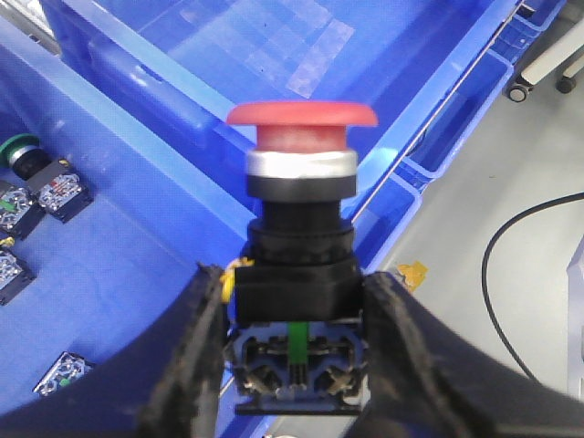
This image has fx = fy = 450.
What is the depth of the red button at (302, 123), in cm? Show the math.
Actual size: about 1.2 cm
Edges: (302, 101), (302, 152)
Size in pixels = 152 - 101 = 51 px
Distance = focal length * actual size / size in pixels = 450 * 1.2 / 51 = 10.6 cm
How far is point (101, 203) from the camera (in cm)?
40.5
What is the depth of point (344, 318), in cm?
11.3
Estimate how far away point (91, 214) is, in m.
0.400
